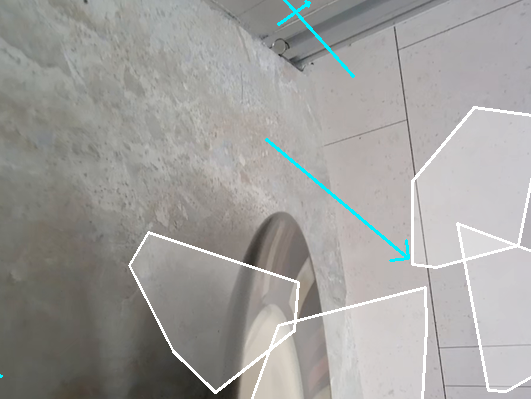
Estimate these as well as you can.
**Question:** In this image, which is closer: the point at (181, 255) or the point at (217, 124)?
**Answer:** The point at (181, 255).

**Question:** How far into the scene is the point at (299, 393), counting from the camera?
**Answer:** Approximately 21.4 cm.

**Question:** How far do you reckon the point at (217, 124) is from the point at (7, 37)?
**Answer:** Approximately 11.7 cm.

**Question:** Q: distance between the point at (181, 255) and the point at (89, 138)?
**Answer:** Approximately 5.8 cm.

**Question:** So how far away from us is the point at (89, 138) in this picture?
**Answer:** Approximately 13.1 cm.

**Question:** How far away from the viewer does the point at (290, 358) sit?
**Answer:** Approximately 20.5 cm.

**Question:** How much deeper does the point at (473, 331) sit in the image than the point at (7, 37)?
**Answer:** Approximately 30.0 cm.

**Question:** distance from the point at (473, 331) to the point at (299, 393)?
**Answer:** Approximately 26.8 cm.

